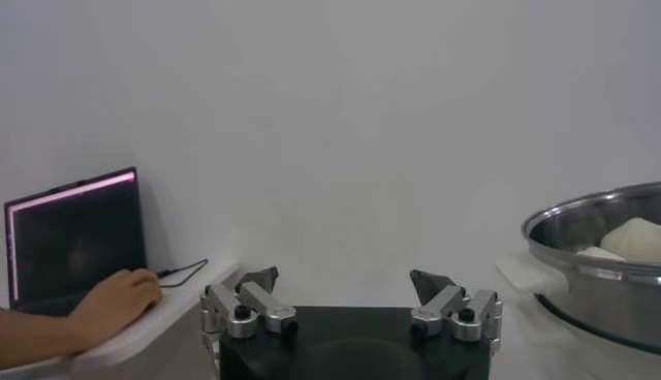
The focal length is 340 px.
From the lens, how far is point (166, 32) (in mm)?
705

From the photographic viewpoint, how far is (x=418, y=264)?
2.206 ft

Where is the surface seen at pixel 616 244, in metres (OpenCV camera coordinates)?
(0.335, 0.062, 0.397)

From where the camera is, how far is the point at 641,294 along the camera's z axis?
261mm

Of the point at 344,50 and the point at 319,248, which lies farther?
the point at 319,248

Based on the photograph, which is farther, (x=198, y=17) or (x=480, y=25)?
(x=198, y=17)

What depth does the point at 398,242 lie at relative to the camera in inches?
26.54

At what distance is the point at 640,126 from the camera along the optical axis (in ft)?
1.904

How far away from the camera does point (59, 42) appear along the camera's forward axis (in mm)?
747

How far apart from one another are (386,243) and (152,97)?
585mm

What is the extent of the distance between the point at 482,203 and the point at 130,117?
2.489 ft

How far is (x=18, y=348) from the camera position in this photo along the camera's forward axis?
35.3 centimetres

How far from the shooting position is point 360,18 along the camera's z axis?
63.8cm

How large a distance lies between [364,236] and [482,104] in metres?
0.334

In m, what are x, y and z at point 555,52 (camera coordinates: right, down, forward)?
(0.391, -0.244, 0.590)

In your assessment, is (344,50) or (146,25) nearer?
(344,50)

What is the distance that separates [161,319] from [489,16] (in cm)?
73.1

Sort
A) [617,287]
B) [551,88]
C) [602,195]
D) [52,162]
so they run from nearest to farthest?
[617,287], [602,195], [551,88], [52,162]

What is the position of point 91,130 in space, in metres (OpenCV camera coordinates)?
(-0.545, -0.137, 0.762)

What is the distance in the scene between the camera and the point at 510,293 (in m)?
0.648

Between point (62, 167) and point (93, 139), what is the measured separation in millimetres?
110

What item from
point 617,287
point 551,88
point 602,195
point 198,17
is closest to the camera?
point 617,287

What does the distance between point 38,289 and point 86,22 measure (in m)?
0.594
